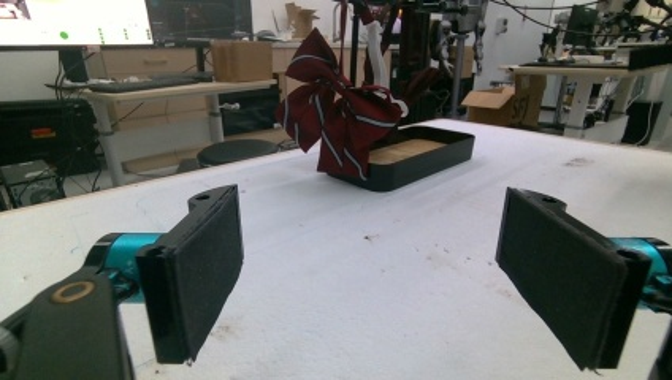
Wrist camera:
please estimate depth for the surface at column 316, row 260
Estimated at 24.2 centimeters.
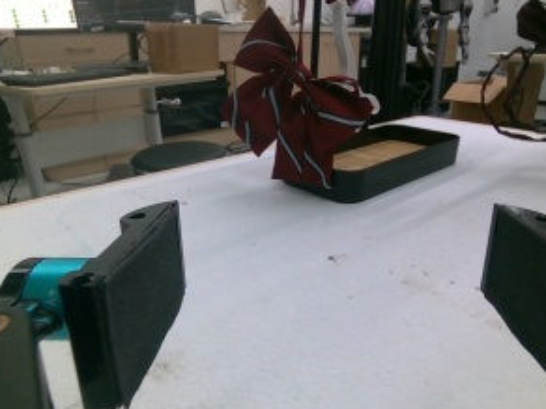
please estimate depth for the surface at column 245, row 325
Estimated at 20.8 centimeters.
